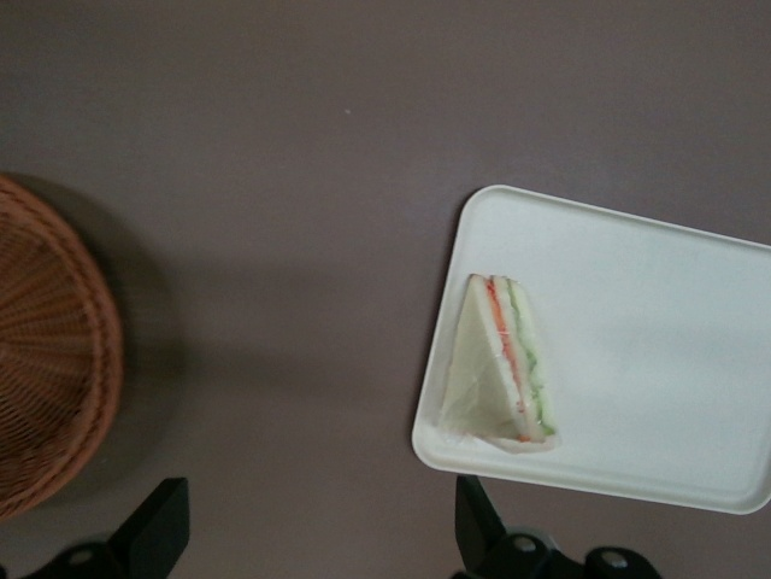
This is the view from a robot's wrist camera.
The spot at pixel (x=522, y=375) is 74 millimeters above the table.
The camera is 414 millimeters above the table.
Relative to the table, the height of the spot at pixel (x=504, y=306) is 23 millimeters.
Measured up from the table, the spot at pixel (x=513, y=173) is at 0 millimeters.
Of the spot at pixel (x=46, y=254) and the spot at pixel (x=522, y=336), the spot at pixel (x=522, y=336) is higher.
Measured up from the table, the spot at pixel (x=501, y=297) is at 16 millimeters.
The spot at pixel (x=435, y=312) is 0 millimeters above the table.
